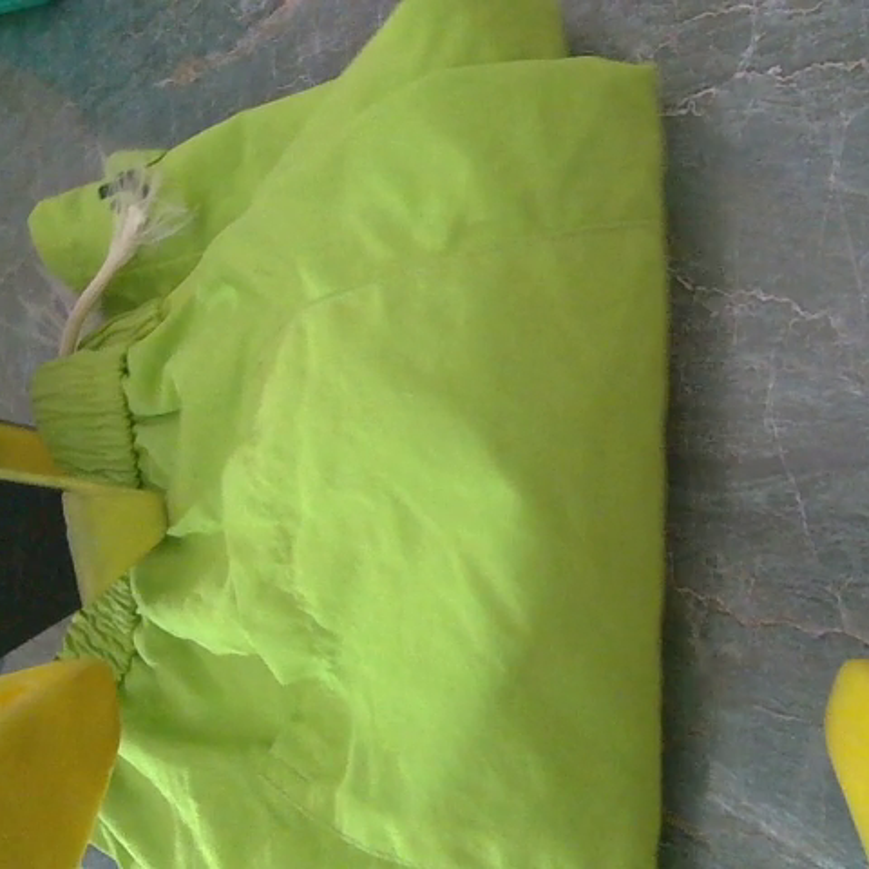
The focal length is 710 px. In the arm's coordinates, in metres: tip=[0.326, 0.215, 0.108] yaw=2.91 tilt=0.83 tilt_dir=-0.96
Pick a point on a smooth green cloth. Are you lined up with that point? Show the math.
Smooth green cloth: pixel (384, 375)
Spot straight below the gripper: (718, 597)
Offset right in the picture ≈ -0.054 m
Offset up in the picture ≈ 0.051 m
Picture right, in the arm's axes = (cos(yaw), sin(yaw)) = (cos(2.91), sin(2.91)) = (-0.973, 0.230)
Picture up, in the arm's axes = (-sin(yaw), cos(yaw)) = (-0.230, -0.973)
Move = offset right × picture right + offset up × picture up = -0.054 × (-0.973, 0.230) + 0.051 × (-0.230, -0.973) = (0.041, -0.062) m
Target = tip + move = (0.326, 0.215) + (0.041, -0.062) = (0.367, 0.153) m
Length of the move = √(0.041² + (-0.062)²) = 0.074 m
Lined up (within 0.02 m)? 0.074 ≥ 0.02, so no
